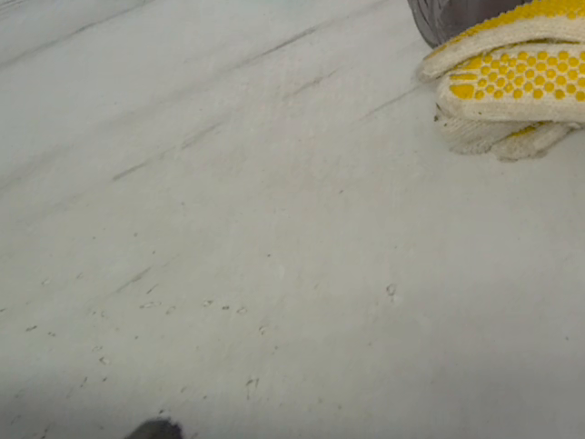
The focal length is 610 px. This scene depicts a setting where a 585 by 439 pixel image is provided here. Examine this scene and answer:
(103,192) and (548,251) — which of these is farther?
(103,192)

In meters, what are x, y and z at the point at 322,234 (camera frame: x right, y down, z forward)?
(0.012, 0.004, 0.233)

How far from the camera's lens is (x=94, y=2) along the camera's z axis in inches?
14.90

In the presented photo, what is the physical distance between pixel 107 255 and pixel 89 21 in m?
0.164

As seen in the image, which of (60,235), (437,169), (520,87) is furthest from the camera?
(60,235)

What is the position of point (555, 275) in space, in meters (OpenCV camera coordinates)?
(0.087, 0.019, 0.194)

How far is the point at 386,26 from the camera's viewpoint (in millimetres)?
301

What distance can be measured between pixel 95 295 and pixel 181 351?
42mm

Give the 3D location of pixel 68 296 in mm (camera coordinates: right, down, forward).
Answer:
(-72, 22, 249)

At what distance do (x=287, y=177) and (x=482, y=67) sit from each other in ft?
0.294

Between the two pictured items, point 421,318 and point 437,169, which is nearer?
point 421,318

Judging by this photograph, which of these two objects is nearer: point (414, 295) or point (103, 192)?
point (414, 295)

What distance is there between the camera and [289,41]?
31.2 centimetres

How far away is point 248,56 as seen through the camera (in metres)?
0.312

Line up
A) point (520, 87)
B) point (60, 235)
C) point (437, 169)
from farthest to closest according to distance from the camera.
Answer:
point (60, 235)
point (437, 169)
point (520, 87)

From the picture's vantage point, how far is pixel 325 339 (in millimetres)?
208

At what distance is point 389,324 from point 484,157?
0.075 m

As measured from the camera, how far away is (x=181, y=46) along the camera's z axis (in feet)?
1.083

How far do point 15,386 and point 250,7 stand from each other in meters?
0.196

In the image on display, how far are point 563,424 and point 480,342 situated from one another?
0.033 metres

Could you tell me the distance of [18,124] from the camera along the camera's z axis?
32.0 cm

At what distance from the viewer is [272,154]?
266 mm

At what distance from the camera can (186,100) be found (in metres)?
0.302
